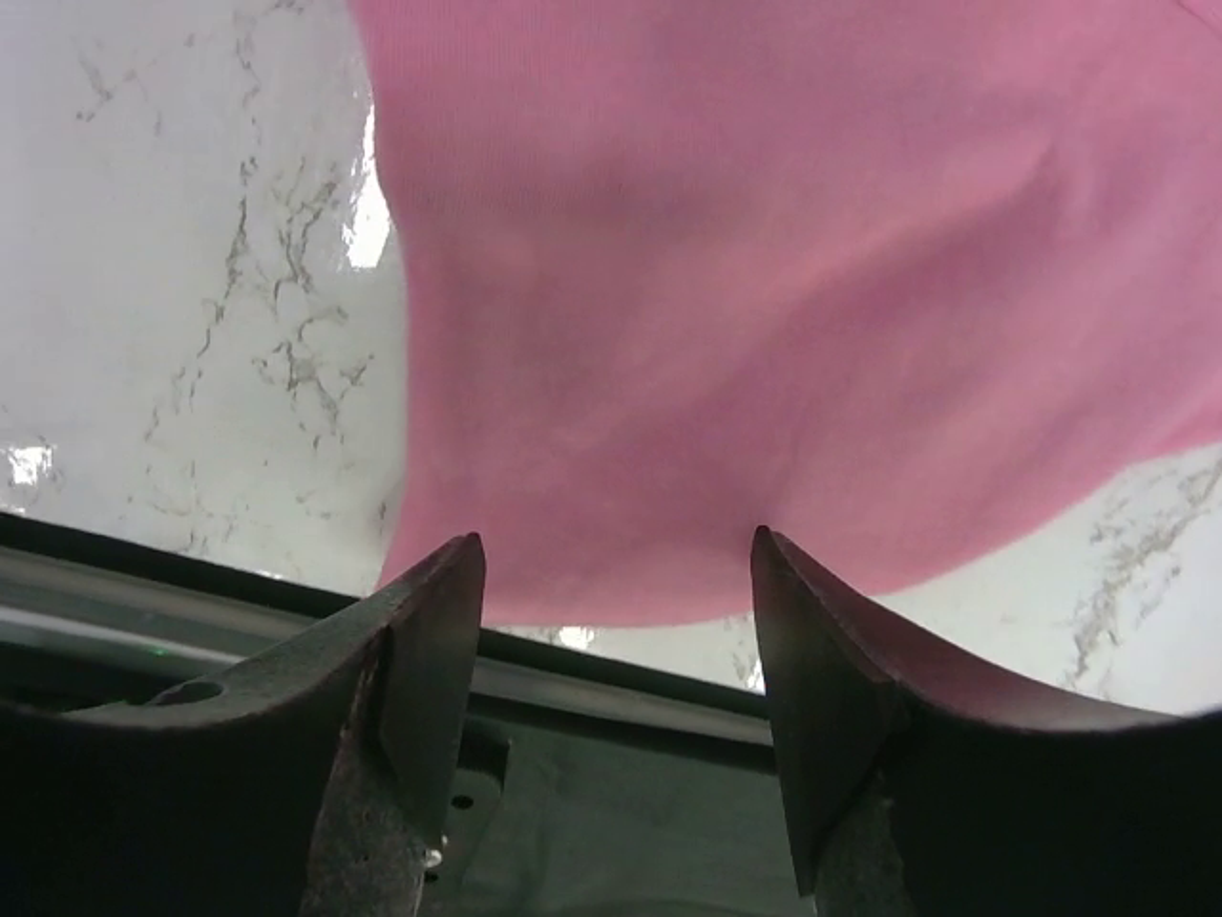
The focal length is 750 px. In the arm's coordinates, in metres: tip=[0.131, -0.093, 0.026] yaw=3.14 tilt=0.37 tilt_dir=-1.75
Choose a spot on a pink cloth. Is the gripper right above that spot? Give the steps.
Pink cloth: pixel (854, 276)
Spot straight below the gripper: (607, 494)
Gap right in the image: about 0.049 m
Gap up in the image: about 0.049 m
Image right, in the arm's axes = (cos(yaw), sin(yaw)) = (cos(3.14), sin(3.14)) = (-1.000, 0.002)
Image up, in the arm's axes = (-sin(yaw), cos(yaw)) = (-0.002, -1.000)
Move = gap right * image right + gap up * image up = 0.049 * (-1.000, 0.002) + 0.049 * (-0.002, -1.000) = (-0.049, -0.049) m
New position = tip + move = (0.131, -0.093) + (-0.049, -0.049) = (0.082, -0.142) m
Length of the move = sqrt((-0.049)^2 + (-0.049)^2) = 0.069 m
Lined up (within 0.02 m)? 0.069 >= 0.02, so no
